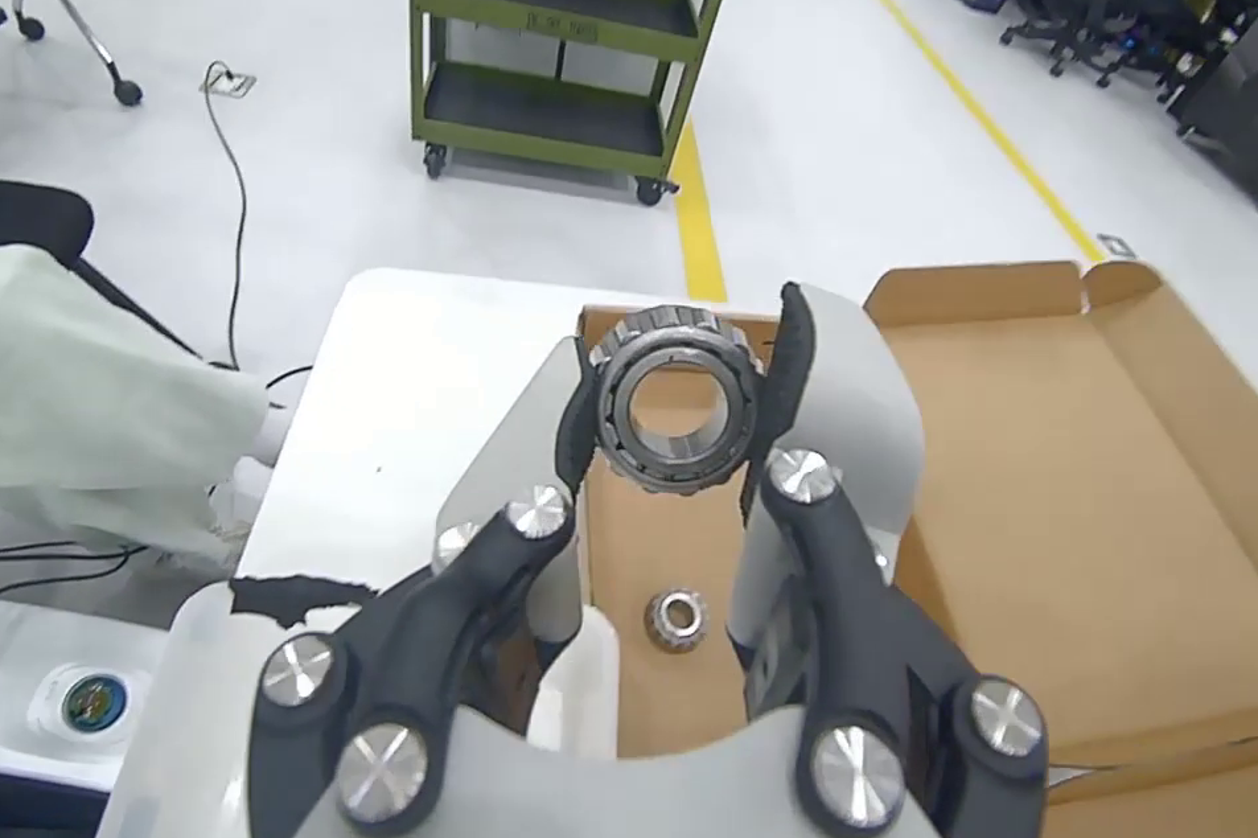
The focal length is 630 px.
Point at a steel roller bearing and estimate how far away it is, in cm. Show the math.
Location: (671, 335)
Opposite edges: (676, 305), (676, 492)
Size in the image = 492 − 305 = 187 px
Physical size ≈ 3.7 cm
Depth = focal length × physical size ÷ size in the image = 630 × 3.7 ÷ 187 = 12.5 cm
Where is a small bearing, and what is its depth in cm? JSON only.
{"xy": [677, 620], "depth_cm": 39.4}
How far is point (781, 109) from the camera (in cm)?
223.5
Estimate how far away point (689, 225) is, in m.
1.693
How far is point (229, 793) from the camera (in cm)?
30.3
